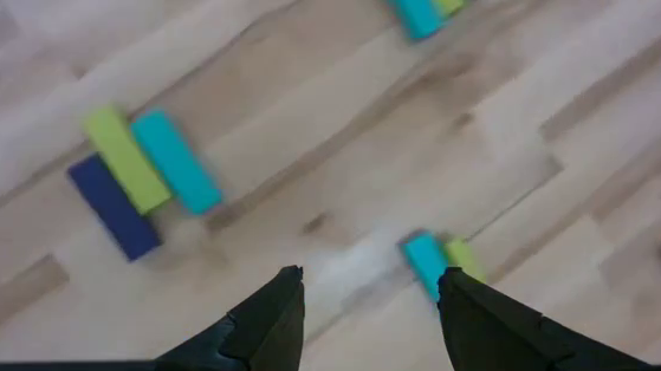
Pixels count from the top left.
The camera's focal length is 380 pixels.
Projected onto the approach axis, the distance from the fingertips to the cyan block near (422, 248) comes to 17 cm.
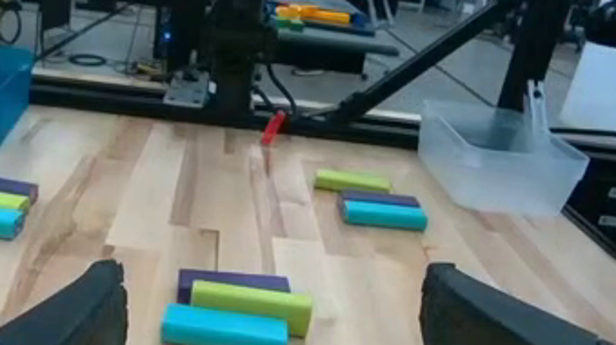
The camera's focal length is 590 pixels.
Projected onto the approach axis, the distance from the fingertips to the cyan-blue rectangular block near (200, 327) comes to 20 cm.
